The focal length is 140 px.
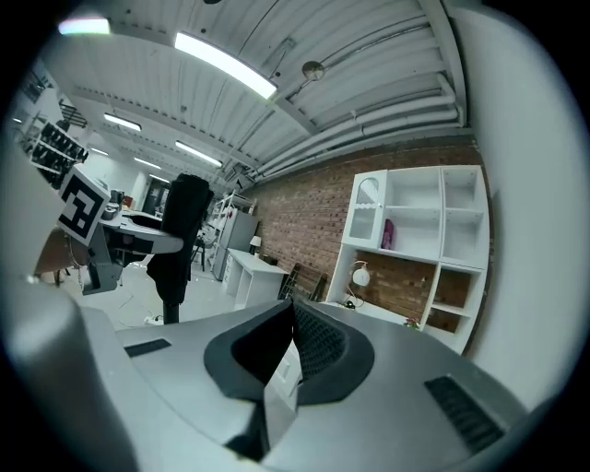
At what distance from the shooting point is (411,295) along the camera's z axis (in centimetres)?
82.6

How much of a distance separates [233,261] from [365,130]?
2444 mm

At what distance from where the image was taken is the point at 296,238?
6.345 feet

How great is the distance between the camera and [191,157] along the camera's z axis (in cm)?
324.3

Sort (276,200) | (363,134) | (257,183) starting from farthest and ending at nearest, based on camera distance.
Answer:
(257,183)
(276,200)
(363,134)

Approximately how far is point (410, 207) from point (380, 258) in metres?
0.51

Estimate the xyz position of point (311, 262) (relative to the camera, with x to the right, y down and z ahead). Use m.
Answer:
(0.180, 0.333, 1.642)

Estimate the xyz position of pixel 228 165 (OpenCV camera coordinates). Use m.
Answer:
(-1.903, -1.935, 3.450)

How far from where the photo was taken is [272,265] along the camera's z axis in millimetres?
2003

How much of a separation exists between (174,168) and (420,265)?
288.39 inches

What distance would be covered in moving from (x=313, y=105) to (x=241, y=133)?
4.701 feet

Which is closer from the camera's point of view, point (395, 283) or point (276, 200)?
point (395, 283)

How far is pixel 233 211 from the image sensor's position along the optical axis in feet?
8.42

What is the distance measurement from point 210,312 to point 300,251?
1.38 m

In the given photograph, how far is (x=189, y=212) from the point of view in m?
0.19

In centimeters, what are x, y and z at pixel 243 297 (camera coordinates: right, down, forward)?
(-67.8, 81.7, 165.9)

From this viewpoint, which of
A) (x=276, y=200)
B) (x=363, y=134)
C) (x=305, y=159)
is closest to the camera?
(x=363, y=134)

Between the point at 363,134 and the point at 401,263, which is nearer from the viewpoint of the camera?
the point at 401,263

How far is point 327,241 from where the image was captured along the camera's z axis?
5.059ft

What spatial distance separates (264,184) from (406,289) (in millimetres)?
3305

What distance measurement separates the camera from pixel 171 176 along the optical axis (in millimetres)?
4537

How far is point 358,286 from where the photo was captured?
1.16 metres

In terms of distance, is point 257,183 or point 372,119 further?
point 257,183
